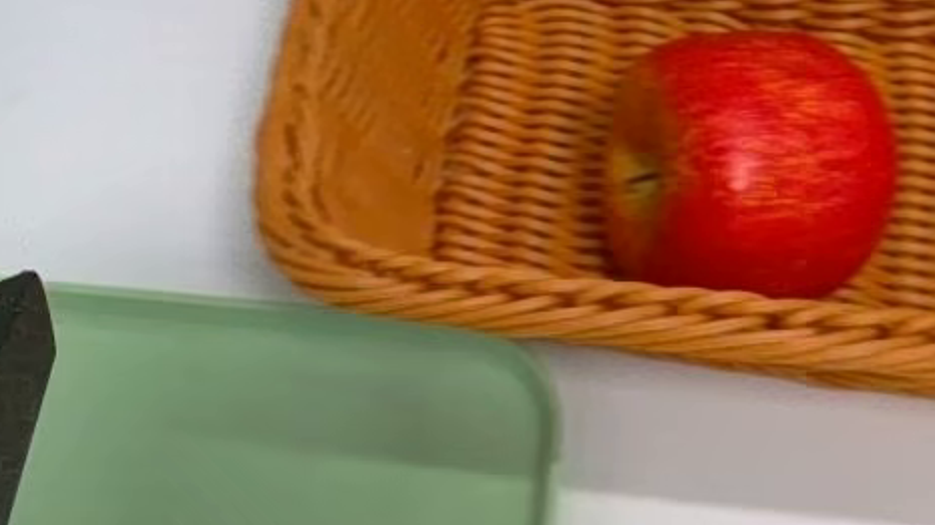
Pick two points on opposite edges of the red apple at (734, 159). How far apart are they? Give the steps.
Physical span ≈ 7.7 cm
Edge pixels: (607, 145), (897, 177)
Span in pixels = √((897 - 607)² + (177 - 145)²) = 292 px
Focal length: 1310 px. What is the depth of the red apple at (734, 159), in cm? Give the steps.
Distance = focal length × physical span / span in pixels = 1310 × 7.7 / 292 = 34.5 cm
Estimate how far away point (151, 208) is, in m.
0.433
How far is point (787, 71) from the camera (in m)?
0.334
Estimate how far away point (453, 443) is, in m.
0.391
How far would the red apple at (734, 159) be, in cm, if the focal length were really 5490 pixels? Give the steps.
Distance = focal length × physical span / span in pixels = 5490 × 7.7 / 292 = 144.8 cm
